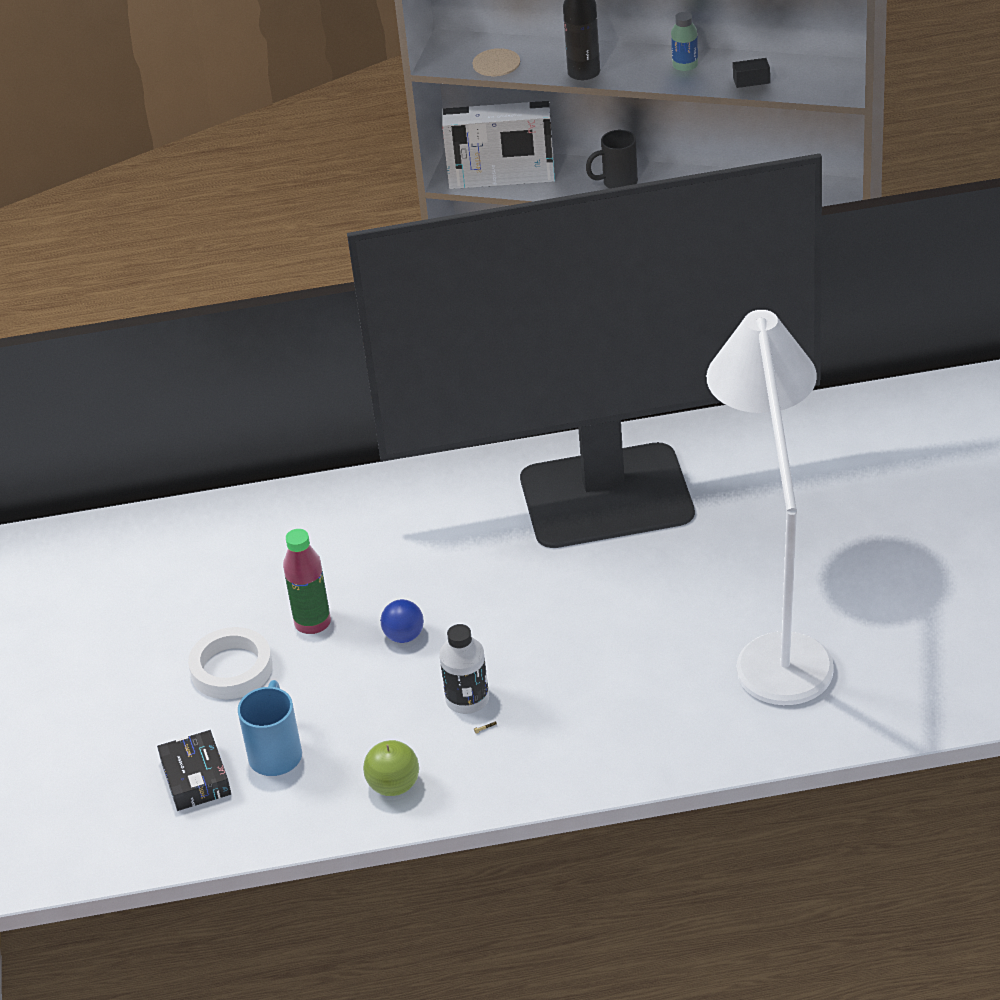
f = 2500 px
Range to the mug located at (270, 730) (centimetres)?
305cm

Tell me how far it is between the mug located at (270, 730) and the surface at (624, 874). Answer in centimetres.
98cm

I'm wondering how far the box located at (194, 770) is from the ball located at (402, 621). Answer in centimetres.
34cm

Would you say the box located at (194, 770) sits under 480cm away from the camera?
yes

